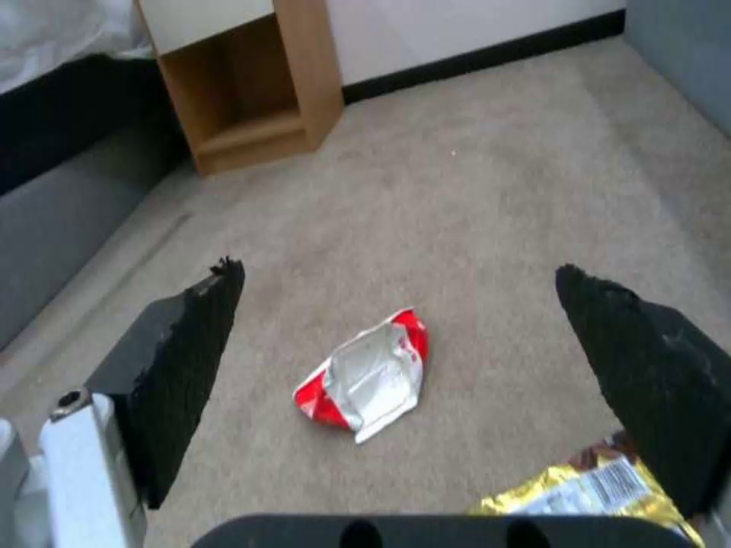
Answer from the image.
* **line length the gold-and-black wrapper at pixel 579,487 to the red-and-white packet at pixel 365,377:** 19.9 cm
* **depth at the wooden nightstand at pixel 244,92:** 131.3 cm
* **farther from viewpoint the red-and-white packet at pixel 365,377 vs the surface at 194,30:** The surface at 194,30
